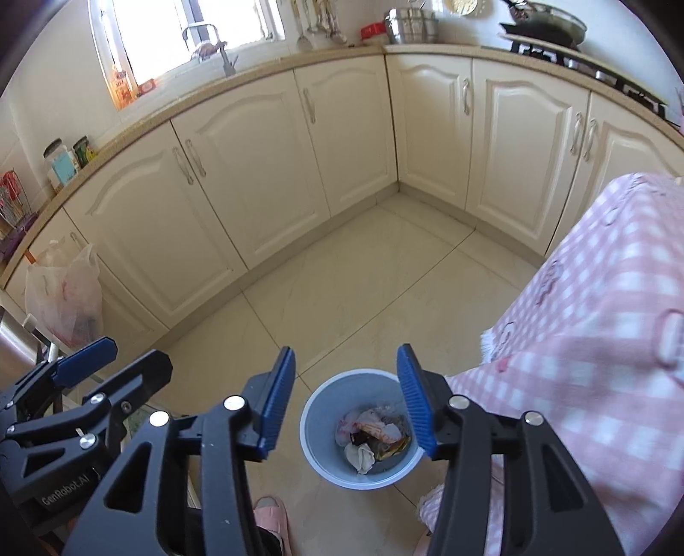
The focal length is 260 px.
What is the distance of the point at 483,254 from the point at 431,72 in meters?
0.76

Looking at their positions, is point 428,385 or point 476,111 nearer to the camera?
point 428,385

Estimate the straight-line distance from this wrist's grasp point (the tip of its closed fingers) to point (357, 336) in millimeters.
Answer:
734

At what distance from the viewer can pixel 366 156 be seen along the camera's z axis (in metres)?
1.06

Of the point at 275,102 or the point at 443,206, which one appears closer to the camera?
the point at 275,102

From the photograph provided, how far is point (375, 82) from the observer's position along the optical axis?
2.724 feet

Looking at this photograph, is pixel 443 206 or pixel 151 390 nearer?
pixel 151 390

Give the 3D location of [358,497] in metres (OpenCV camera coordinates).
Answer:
(0.036, 0.561, 0.534)

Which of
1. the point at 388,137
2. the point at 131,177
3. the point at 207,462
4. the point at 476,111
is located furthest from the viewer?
the point at 388,137

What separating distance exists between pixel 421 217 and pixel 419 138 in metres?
0.37

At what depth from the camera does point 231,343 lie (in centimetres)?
90.6

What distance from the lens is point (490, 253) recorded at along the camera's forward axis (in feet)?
3.18

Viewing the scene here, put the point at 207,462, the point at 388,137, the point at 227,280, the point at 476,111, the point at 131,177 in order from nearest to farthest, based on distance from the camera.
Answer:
the point at 207,462 → the point at 131,177 → the point at 476,111 → the point at 227,280 → the point at 388,137

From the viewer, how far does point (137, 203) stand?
1.917 ft

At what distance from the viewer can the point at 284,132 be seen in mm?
770

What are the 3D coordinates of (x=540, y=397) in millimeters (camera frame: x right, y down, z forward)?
(112, 63, 109)

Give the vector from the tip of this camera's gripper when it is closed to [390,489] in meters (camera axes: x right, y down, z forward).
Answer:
(0.119, 0.499, 0.406)

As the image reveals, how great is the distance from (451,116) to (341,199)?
594 mm

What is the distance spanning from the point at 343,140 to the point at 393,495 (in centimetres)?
120.6

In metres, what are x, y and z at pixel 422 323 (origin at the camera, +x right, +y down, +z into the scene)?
(0.257, 0.122, 0.842)

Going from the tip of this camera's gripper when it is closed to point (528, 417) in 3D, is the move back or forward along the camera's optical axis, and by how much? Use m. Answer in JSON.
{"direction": "back", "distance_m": 0.065}

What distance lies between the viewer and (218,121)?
60.9 centimetres

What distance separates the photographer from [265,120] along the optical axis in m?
0.70

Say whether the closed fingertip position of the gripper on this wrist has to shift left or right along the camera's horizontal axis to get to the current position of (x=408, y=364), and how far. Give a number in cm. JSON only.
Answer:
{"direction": "right", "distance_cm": 2.6}

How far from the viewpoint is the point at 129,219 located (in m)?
0.59

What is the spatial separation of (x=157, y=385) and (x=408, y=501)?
0.71 m

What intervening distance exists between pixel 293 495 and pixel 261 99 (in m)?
1.18
